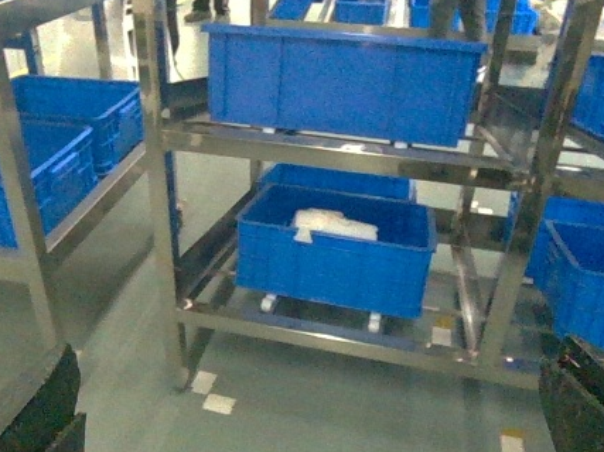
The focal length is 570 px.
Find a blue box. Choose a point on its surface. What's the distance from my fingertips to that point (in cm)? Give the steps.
Where the fingertips would meet: at (319, 350), depth ~ 10.0 cm
Blue box: at (378, 277), depth ~ 121.4 cm
Forward = object depth - fingertip depth = 121.4 - 10.0 = 111.4 cm
Right of the fingertips ~ 22.1 cm
Down from the fingertips ~ 9.6 cm
Total distance = sqrt(forward**2 + right**2 + down**2) = sqrt(111.4**2 + 22.1**2 + 9.6**2) = 114.0 cm
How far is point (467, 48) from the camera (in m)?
0.907
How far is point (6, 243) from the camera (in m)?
1.228
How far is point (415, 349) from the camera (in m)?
1.165
